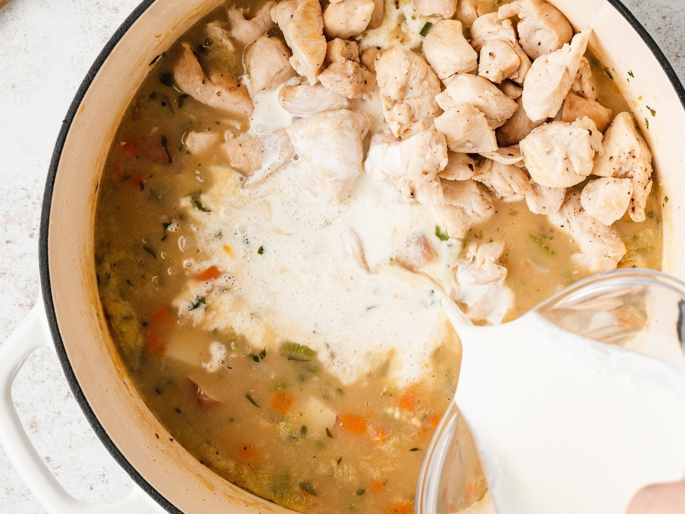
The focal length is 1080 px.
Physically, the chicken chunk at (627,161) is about 0.043 m in length.
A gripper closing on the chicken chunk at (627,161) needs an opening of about 0.024 m.
